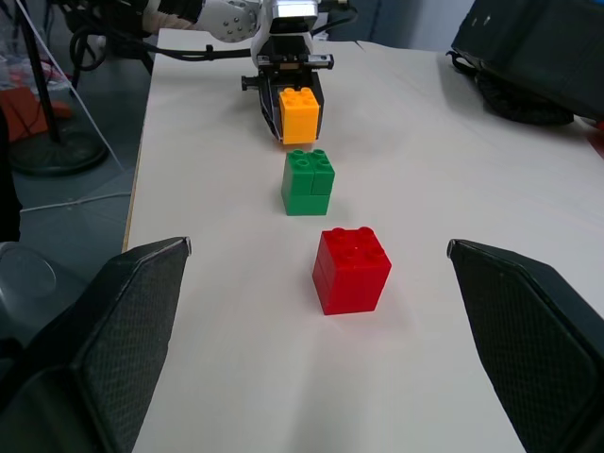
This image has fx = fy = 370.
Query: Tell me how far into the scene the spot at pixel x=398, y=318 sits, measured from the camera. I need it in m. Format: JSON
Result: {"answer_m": 0.216}
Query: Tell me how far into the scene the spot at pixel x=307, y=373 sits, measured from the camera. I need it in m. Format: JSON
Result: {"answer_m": 0.182}
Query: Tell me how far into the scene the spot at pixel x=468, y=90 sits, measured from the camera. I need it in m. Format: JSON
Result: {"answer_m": 0.605}
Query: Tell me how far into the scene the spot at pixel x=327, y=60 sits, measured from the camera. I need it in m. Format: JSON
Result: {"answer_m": 0.367}
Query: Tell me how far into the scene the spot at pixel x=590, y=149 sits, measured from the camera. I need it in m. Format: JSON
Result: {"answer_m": 0.481}
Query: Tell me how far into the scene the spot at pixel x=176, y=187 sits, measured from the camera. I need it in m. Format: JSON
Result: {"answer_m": 0.291}
